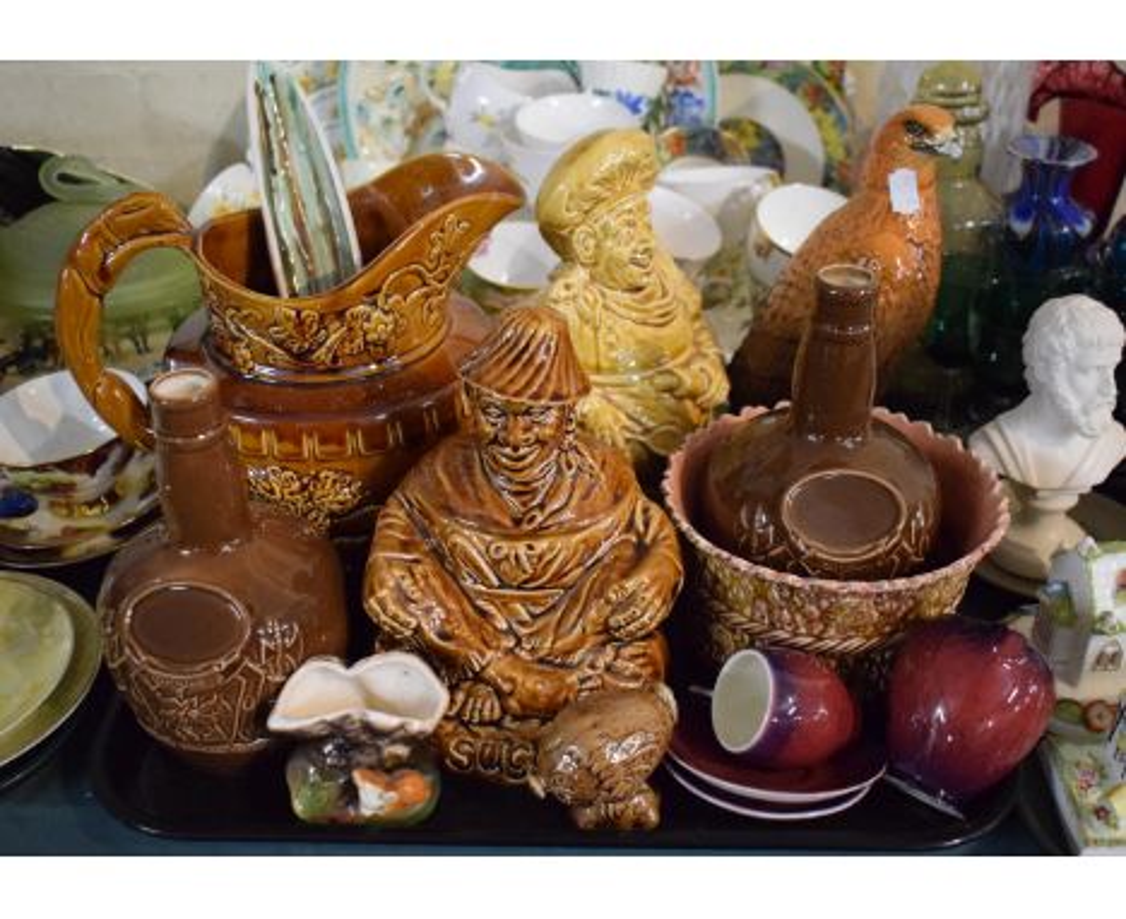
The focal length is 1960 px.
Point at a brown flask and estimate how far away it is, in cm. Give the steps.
Position in the image: (215, 590)
Edge pixels: (196, 369), (224, 768)
Span in pixels = sqrt((224 - 196)^2 + (768 - 369)^2) = 400 px
Real span: about 19.9 cm
Distance from the camera = focal length * real span / span in pixels = 1960 * 19.9 / 400 = 97.5 cm
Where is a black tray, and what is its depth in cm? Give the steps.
Position in the image: (489, 809)
Edge pixels: (92, 780), (987, 831)
Span in pixels = sqrt((987 - 92)^2 + (831 - 780)^2) = 896 px
Real span: about 45.9 cm
Distance from the camera = focal length * real span / span in pixels = 1960 * 45.9 / 896 = 100.4 cm
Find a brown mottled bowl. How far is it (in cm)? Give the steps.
Position in the image: (821, 600)
Edge pixels: (691, 585), (1004, 532)
Span in pixels = sqrt((1004 - 691)^2 + (585 - 532)^2) = 317 px
Real span: about 16.5 cm
Distance from the camera = focal length * real span / span in pixels = 1960 * 16.5 / 317 = 102.0 cm
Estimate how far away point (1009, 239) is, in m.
1.268
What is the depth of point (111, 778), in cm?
101.6
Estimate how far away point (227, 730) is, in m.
0.989
